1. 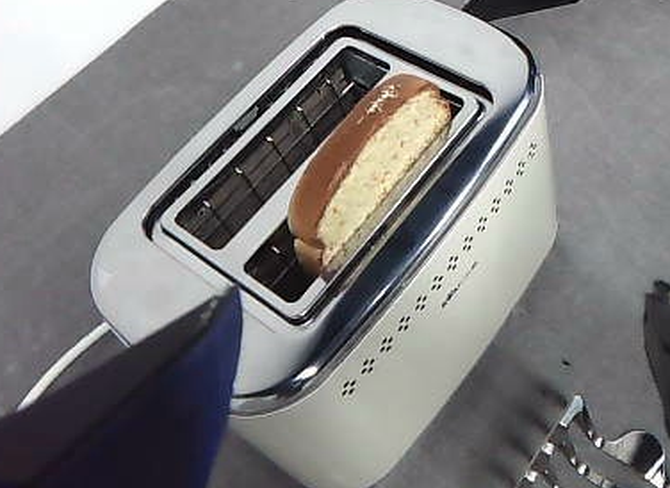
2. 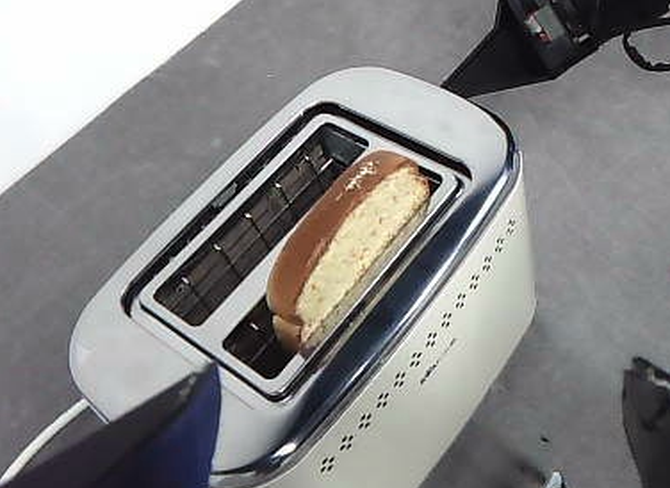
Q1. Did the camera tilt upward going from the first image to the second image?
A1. yes

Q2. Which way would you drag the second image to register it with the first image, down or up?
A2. up

